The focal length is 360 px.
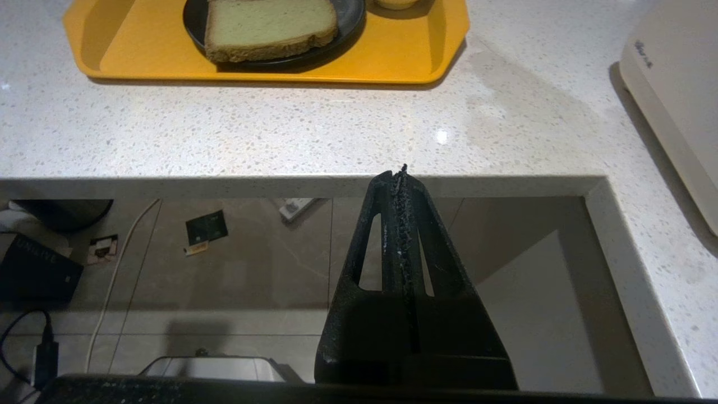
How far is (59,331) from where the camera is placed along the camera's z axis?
3.536 feet

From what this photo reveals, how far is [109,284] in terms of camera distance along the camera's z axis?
1.154 metres

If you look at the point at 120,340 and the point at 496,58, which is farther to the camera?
the point at 120,340

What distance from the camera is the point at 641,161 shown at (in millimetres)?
335

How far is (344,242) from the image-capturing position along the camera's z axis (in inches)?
48.62

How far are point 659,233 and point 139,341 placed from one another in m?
1.245

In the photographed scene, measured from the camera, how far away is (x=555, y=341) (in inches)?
18.22

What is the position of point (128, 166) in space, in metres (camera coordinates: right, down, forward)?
(-0.212, -0.034, 0.327)

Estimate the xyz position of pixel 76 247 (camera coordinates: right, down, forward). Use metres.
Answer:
(-0.963, 0.144, 1.214)

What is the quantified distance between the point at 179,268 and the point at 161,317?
0.159 m

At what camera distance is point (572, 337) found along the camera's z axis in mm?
423

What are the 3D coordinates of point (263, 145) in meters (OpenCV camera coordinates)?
(-0.091, -0.056, 0.341)

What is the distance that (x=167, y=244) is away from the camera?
4.037 feet

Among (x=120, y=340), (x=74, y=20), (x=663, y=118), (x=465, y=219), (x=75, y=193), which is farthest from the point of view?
(x=120, y=340)

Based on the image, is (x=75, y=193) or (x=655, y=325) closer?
(x=655, y=325)

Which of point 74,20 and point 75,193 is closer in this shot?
point 75,193

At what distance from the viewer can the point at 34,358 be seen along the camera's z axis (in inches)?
41.01

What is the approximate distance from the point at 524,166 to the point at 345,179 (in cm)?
16.6

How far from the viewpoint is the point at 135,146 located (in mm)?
339

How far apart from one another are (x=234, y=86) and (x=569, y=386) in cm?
51.5

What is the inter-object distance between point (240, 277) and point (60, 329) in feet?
1.771

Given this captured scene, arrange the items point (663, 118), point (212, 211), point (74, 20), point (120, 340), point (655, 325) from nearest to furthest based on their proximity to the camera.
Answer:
point (655, 325) < point (663, 118) < point (74, 20) < point (120, 340) < point (212, 211)

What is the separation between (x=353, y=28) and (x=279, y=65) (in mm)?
95
